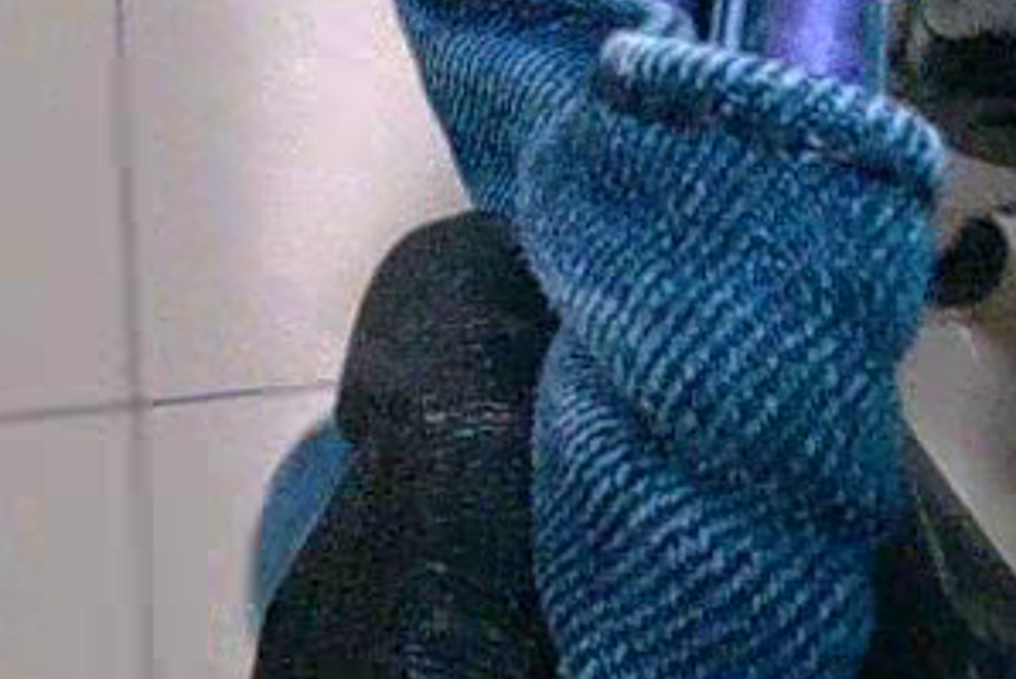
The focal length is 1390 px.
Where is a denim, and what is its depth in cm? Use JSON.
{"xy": [721, 206], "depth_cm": 5.8}
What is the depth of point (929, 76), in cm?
53.8
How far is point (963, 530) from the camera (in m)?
0.069
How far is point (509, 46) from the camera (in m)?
0.092
